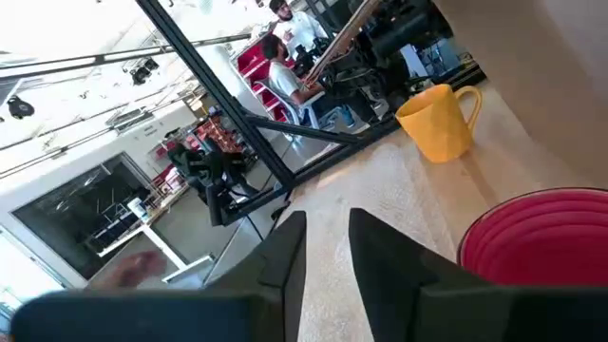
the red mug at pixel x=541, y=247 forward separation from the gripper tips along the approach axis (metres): 0.066
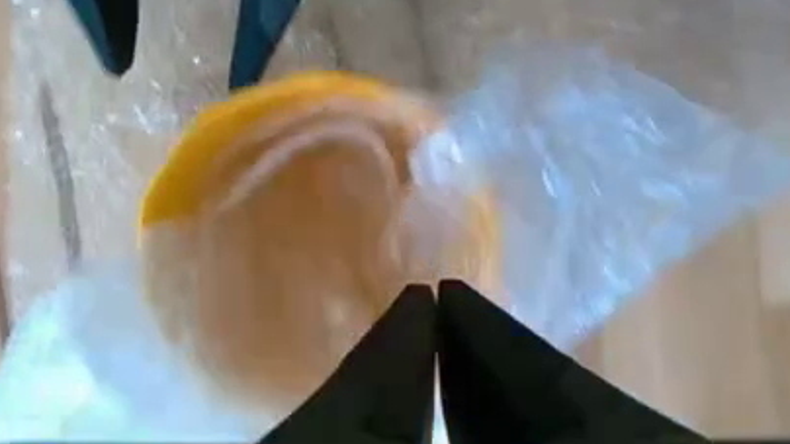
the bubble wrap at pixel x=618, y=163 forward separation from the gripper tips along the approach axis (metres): 0.151
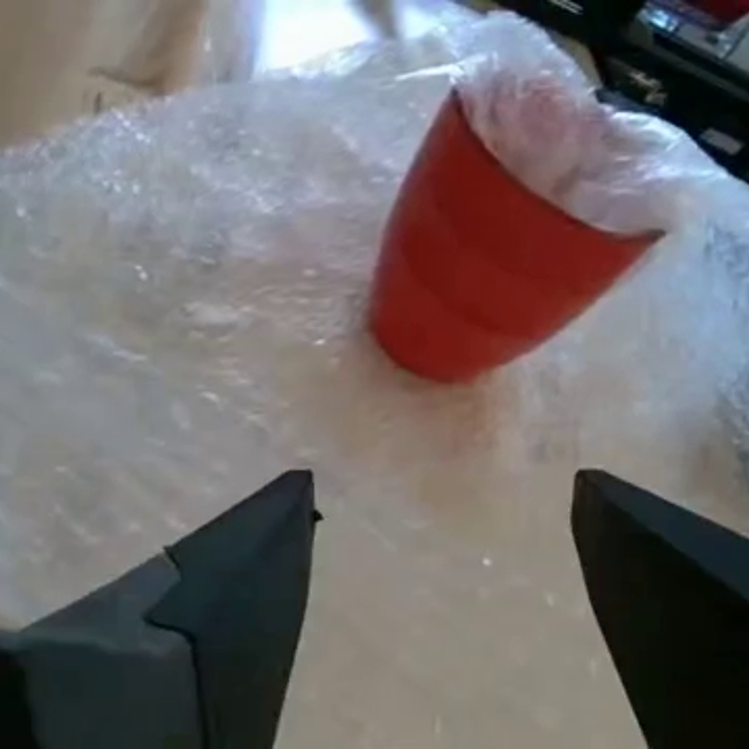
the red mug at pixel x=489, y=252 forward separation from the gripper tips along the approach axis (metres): 0.124
